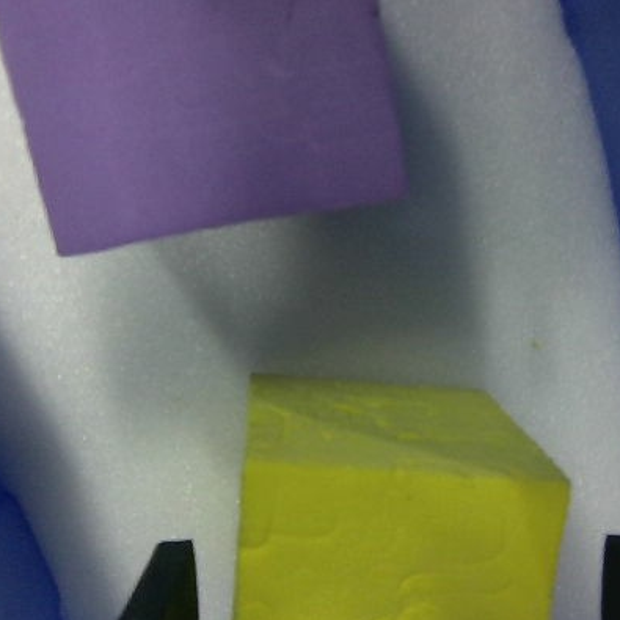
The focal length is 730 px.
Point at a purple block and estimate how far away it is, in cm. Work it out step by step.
Pixel: (200, 72)
Opposite edges: (14, 89), (380, 34)
Size in pixels = sqrt((380 - 14)^2 + (89 - 34)^2) = 370 px
Real size ≈ 5.6 cm
Distance from the camera = focal length * real size / size in pixels = 730 * 5.6 / 370 = 11.0 cm
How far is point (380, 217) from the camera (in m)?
0.178
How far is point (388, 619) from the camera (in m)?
0.133
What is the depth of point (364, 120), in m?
0.114
